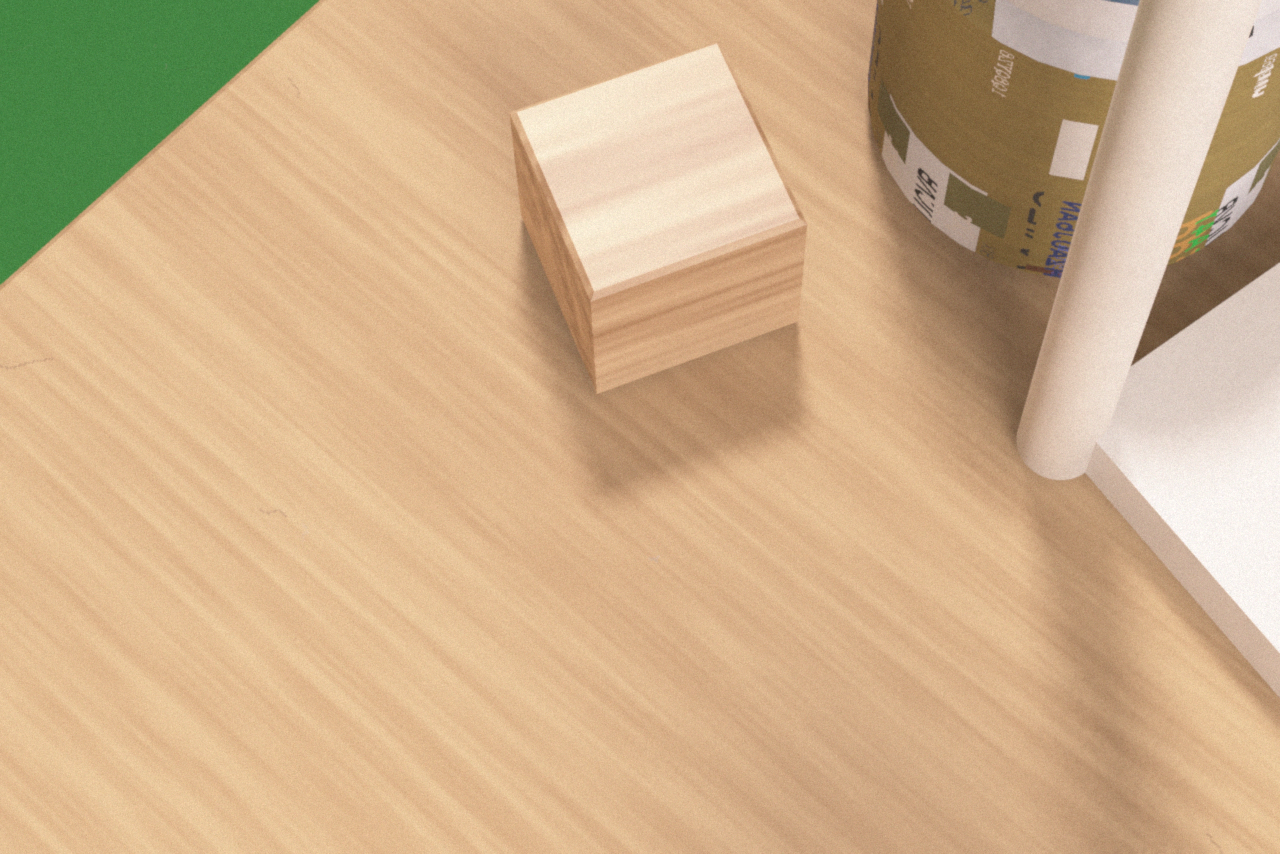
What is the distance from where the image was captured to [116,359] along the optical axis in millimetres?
523

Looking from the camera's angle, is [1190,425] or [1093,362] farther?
[1190,425]

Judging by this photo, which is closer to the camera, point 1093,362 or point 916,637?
point 1093,362

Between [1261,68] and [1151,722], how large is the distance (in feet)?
0.393

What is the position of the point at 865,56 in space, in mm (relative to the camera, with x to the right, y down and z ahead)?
(46, -75, 548)

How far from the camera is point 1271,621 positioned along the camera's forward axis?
48.1 cm

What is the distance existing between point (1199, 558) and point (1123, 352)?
1.93 inches

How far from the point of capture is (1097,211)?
420 mm

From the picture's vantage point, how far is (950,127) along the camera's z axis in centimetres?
49.1

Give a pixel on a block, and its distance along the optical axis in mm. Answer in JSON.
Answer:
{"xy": [659, 215], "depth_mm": 486}

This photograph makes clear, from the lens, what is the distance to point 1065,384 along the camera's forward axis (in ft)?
1.550

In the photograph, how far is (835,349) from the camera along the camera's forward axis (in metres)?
0.522

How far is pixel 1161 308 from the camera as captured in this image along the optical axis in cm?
52.4

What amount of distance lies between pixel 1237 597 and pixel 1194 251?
2.96 inches

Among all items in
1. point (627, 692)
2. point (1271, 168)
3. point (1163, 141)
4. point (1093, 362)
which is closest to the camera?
point (1163, 141)

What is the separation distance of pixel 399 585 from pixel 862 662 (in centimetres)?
8.7

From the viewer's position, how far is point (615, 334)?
49.7 cm

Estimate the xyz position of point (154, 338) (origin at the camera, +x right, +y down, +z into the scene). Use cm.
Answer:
(-9.5, -1.7, 52.5)
